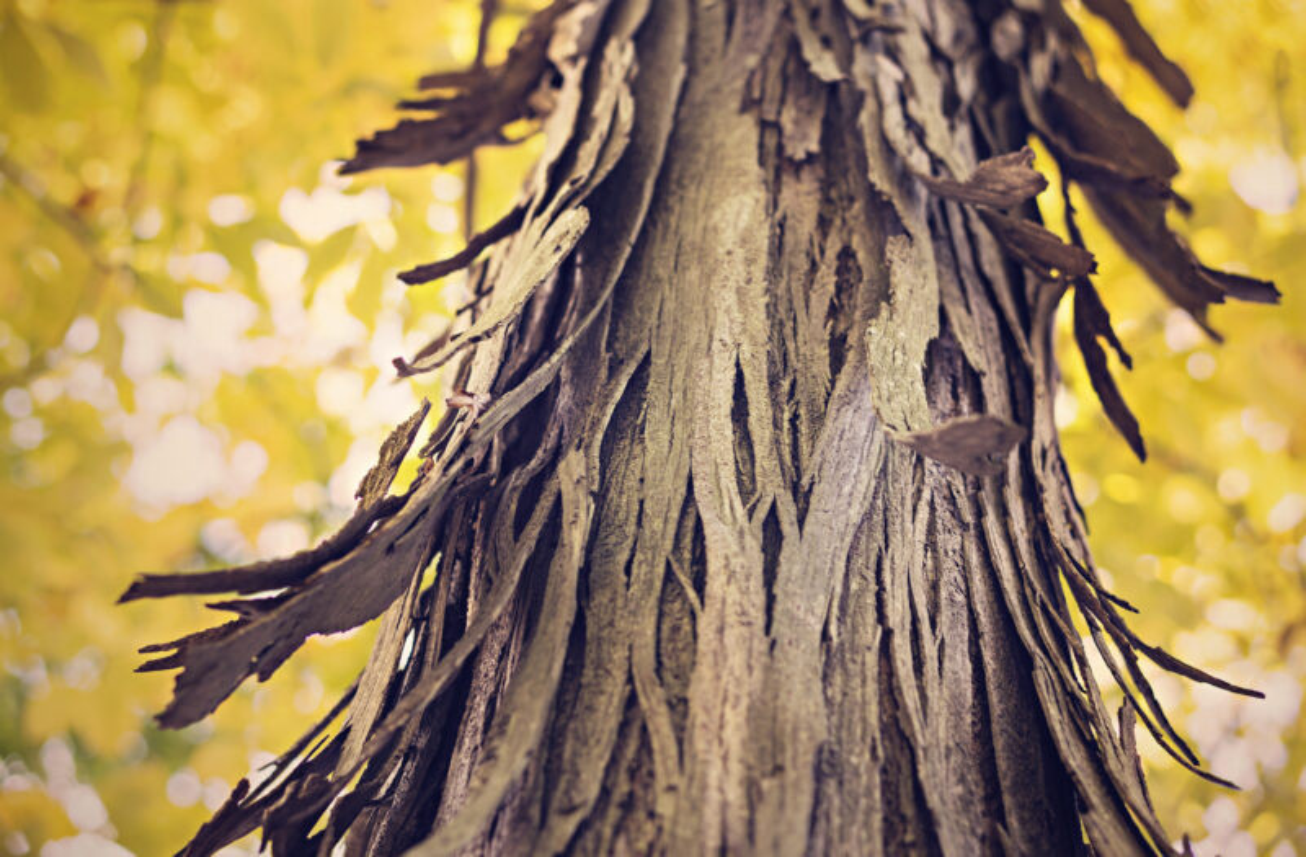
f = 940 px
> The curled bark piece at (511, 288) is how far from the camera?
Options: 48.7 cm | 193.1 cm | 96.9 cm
48.7 cm
